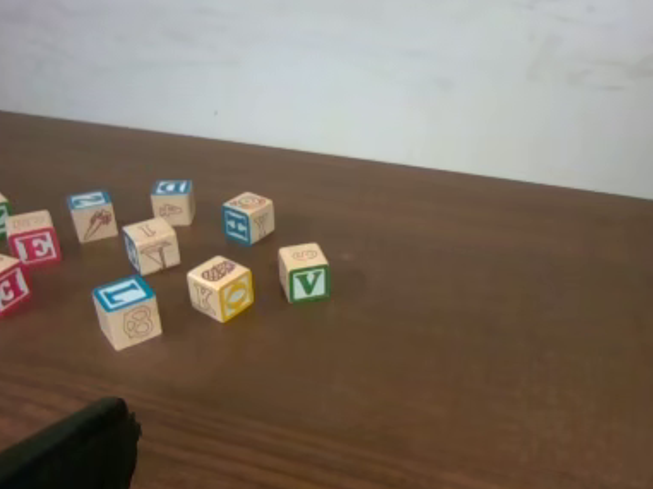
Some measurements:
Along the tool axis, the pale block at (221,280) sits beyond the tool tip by 0.249 m.
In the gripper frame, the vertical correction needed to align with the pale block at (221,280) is 0.117 m down.
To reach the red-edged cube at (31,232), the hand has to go left.
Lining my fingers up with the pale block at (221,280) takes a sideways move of 0.119 m left.
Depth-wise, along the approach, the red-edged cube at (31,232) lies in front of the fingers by 0.298 m.
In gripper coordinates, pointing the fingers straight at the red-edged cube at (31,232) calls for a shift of 0.275 m left and 0.105 m down.
